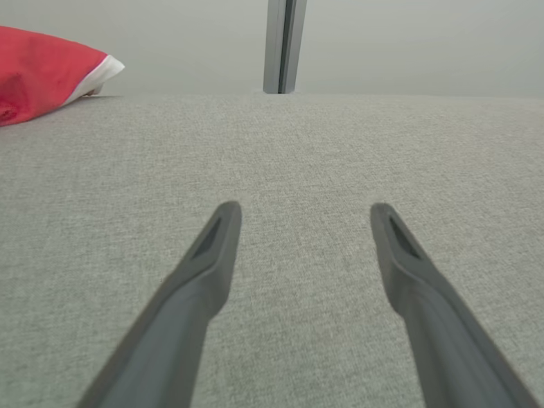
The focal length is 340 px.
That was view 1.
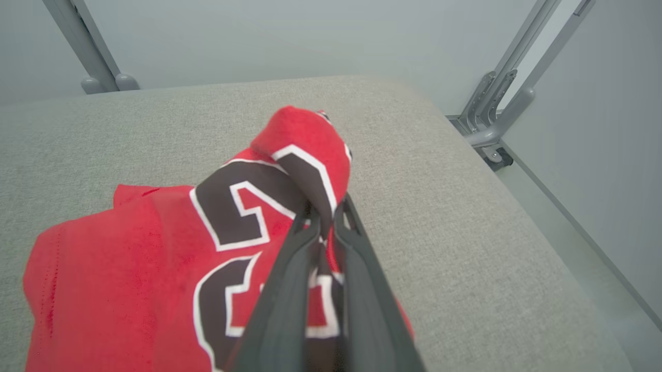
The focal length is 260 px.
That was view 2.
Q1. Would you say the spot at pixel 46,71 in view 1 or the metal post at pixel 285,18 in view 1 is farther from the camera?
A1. That's the metal post at pixel 285,18 in view 1.

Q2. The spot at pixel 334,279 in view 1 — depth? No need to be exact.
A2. About 17 centimetres from the camera.

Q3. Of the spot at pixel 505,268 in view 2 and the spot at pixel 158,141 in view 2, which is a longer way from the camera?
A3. The spot at pixel 158,141 in view 2.

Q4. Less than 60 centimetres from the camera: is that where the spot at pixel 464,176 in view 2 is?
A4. Yes

